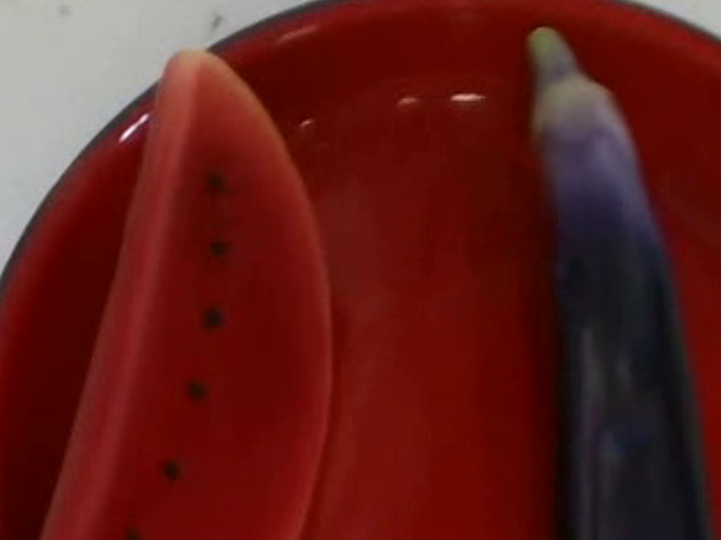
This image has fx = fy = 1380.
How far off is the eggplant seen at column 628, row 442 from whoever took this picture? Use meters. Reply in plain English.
The eggplant seen at column 628, row 442 appears at a camera distance of 0.320 meters.
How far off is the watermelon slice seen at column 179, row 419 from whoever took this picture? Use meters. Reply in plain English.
The watermelon slice seen at column 179, row 419 appears at a camera distance of 0.310 meters.
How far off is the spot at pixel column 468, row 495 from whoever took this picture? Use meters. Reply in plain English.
The spot at pixel column 468, row 495 appears at a camera distance of 0.357 meters.
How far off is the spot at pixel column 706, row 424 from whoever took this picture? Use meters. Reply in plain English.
The spot at pixel column 706, row 424 appears at a camera distance of 0.352 meters.
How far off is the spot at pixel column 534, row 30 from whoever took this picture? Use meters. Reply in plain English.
The spot at pixel column 534, row 30 appears at a camera distance of 0.373 meters.
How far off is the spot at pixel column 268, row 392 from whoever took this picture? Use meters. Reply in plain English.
The spot at pixel column 268, row 392 appears at a camera distance of 0.338 meters.
